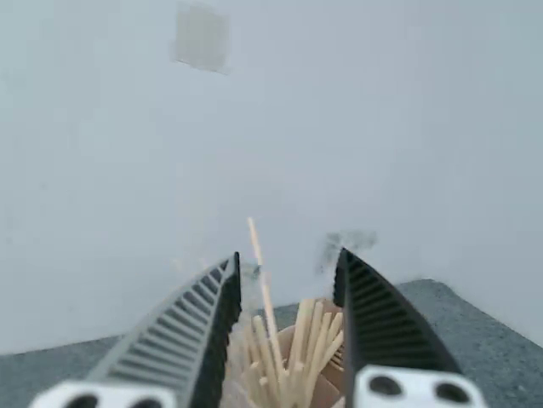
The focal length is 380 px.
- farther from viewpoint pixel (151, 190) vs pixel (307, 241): pixel (307, 241)
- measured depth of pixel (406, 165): 0.63 metres
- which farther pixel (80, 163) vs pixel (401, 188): pixel (401, 188)
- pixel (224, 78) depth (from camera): 0.42 metres
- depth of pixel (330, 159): 0.55 metres
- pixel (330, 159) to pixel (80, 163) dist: 0.32 metres
